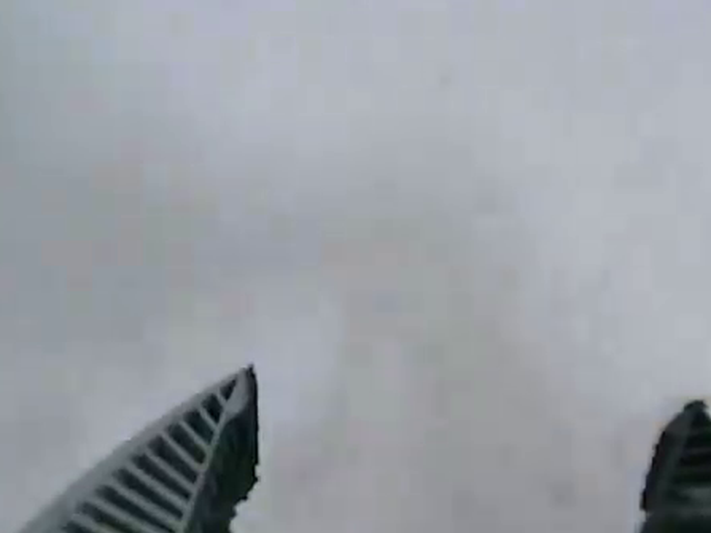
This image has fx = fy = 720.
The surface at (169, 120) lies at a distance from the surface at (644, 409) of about 13.4 centimeters.
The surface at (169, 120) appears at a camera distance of 17.0 centimeters.
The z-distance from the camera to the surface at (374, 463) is 16.8 centimeters.
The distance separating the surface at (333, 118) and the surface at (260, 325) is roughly 5.3 centimeters.
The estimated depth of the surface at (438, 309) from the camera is 17.4 centimeters.
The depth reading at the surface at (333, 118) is 17.6 centimeters.
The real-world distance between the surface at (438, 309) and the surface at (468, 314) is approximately 0.7 centimeters.
